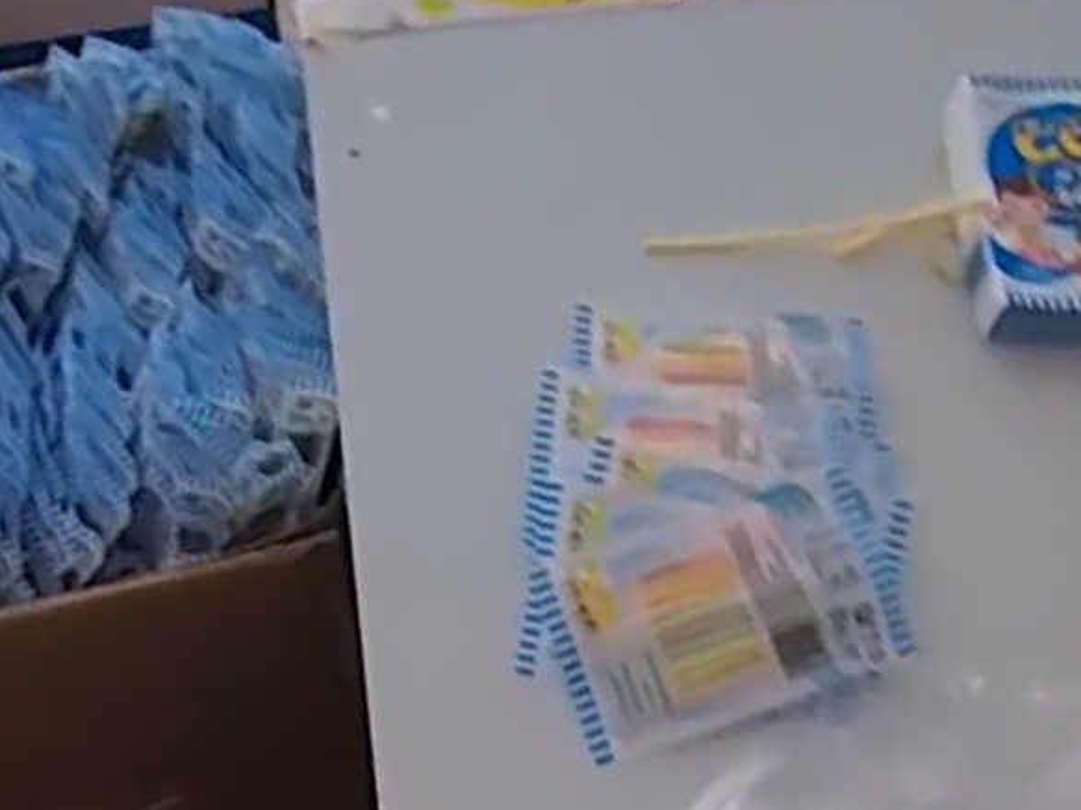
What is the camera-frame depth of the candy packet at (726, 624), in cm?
41.8
